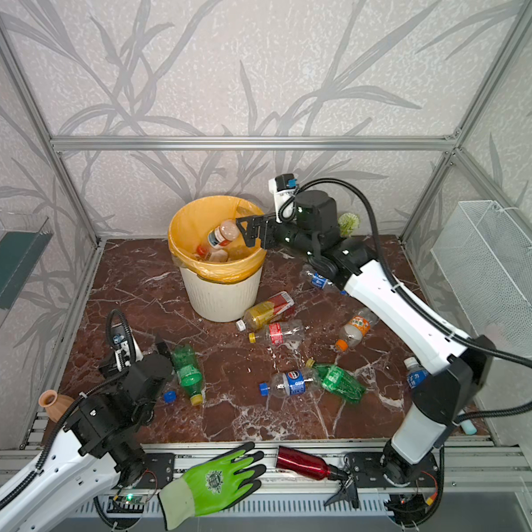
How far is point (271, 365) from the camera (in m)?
0.916
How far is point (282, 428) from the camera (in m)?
0.813
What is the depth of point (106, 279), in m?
1.113
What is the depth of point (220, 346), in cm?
95.4
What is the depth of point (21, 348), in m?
0.862
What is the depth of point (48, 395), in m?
0.749
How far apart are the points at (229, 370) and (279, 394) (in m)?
0.149
